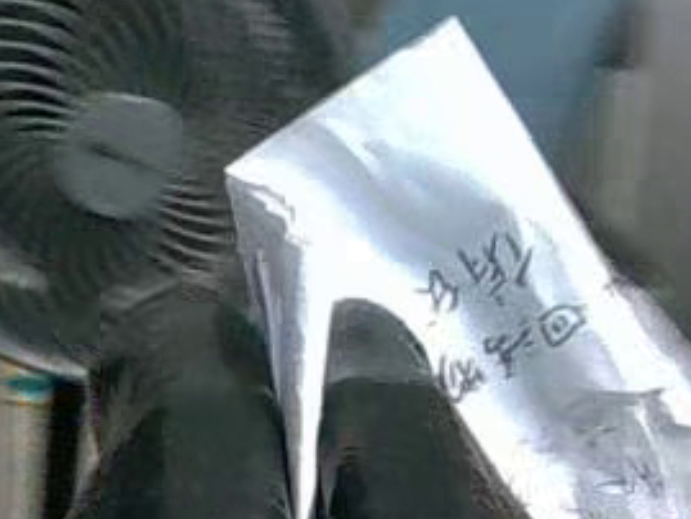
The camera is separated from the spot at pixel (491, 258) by 0.108 m.
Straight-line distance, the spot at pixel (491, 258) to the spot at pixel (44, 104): 0.414 m.
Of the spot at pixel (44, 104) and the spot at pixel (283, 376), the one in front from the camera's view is the spot at pixel (283, 376).
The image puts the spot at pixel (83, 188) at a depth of 0.494 m.
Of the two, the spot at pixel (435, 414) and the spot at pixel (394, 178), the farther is the spot at pixel (394, 178).
